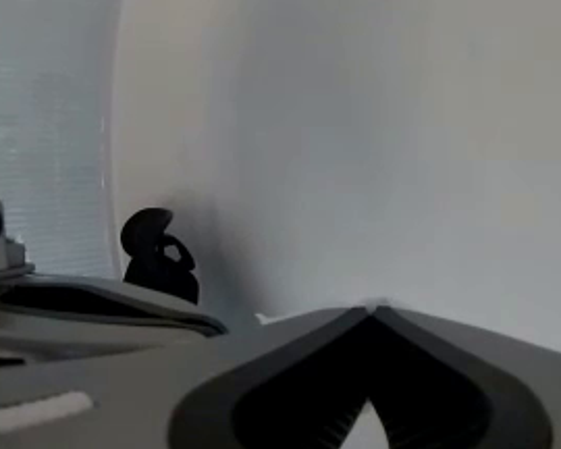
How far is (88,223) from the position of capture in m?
1.10

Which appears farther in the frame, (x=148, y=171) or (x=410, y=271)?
(x=148, y=171)

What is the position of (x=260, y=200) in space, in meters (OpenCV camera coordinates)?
(-0.049, -0.058, 0.796)

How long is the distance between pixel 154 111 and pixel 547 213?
121.7 cm

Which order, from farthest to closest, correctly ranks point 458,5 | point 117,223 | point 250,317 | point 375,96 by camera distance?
point 117,223 → point 250,317 → point 375,96 → point 458,5

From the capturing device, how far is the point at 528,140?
0.26 m

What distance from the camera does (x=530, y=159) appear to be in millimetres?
263

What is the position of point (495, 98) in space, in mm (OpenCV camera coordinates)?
(242, -138, 281)

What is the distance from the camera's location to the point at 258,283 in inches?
34.75

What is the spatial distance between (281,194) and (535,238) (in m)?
0.52

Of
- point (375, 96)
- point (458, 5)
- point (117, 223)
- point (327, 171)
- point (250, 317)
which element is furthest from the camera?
point (117, 223)

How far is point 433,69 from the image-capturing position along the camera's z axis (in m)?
0.34

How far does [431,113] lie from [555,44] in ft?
0.59

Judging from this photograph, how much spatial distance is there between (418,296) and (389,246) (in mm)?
88

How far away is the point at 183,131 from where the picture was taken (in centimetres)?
119.0

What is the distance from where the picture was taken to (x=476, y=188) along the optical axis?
0.33m

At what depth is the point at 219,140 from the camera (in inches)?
37.81

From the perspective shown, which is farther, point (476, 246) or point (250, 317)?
point (250, 317)

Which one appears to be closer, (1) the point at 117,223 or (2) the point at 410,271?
(2) the point at 410,271

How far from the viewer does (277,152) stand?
27.45 inches

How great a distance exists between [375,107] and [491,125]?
0.625ft

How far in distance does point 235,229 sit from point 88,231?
0.57 metres

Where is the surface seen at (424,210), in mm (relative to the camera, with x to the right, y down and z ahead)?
(195, -14, 401)
